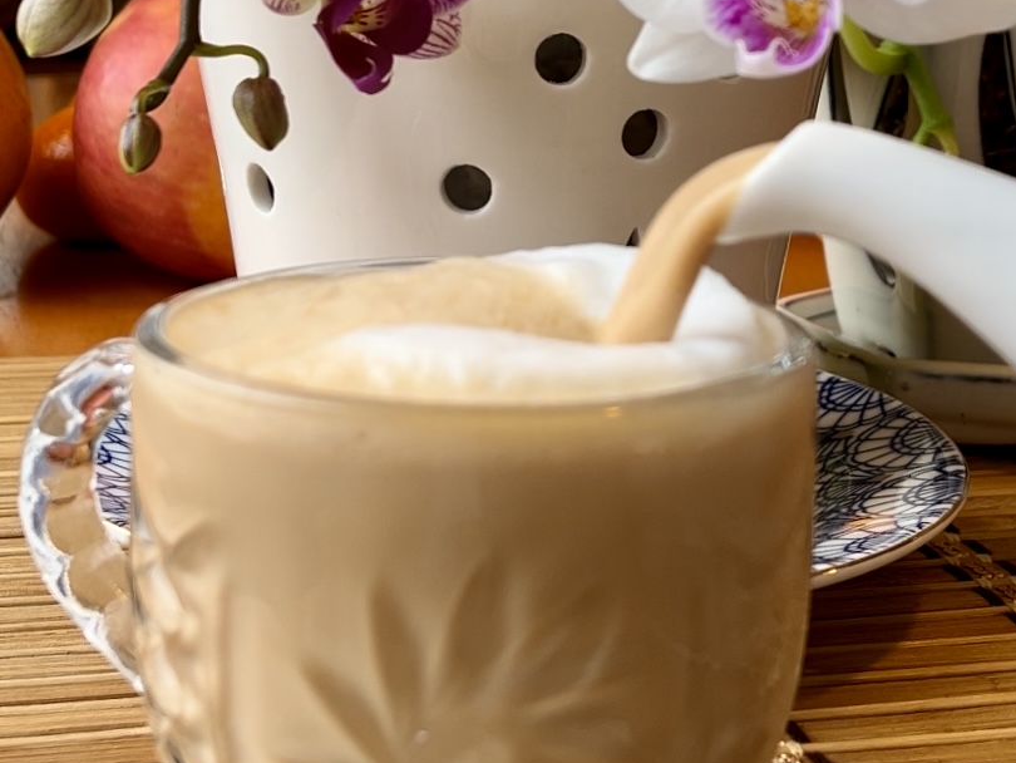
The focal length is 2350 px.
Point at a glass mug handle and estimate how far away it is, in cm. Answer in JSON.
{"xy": [73, 502], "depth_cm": 34.0}
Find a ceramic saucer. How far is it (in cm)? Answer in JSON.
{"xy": [854, 480], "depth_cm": 42.0}
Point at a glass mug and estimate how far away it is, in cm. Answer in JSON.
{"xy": [440, 646], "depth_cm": 28.4}
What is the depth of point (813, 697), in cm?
37.5
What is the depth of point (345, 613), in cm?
28.4
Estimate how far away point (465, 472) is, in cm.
27.9
